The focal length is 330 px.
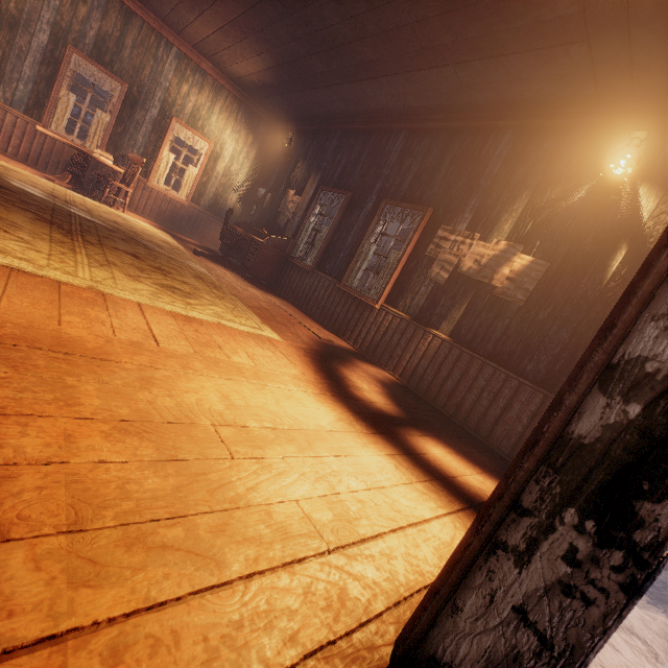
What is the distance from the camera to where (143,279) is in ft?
10.2

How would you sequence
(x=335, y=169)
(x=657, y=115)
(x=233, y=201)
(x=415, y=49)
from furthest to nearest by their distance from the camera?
1. (x=233, y=201)
2. (x=335, y=169)
3. (x=415, y=49)
4. (x=657, y=115)

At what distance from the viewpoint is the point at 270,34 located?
18.4ft

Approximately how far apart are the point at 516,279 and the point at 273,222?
6058mm

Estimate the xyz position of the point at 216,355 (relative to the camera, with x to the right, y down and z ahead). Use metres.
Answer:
(-0.83, 0.15, 2.37)

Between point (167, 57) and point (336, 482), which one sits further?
point (167, 57)

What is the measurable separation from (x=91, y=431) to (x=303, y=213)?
7.08m

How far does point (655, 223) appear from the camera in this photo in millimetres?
3271

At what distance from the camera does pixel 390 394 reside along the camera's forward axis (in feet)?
12.5

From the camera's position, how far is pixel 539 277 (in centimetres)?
387

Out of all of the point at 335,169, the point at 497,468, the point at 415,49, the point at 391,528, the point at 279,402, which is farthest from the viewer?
the point at 335,169

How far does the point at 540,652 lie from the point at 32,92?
1016cm

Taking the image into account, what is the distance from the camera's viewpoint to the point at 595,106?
12.5 ft

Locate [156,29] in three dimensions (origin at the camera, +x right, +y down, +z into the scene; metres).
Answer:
(-3.79, -6.48, 7.12)

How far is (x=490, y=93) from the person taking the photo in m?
4.42

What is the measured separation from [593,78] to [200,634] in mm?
5306

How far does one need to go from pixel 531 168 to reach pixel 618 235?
140cm

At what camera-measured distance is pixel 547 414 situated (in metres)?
0.86

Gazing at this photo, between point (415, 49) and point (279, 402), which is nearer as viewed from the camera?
point (279, 402)

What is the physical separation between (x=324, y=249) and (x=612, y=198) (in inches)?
176

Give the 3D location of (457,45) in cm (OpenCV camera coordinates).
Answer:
(147, -342, 396)

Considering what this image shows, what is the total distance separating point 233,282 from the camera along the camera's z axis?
5.74 m
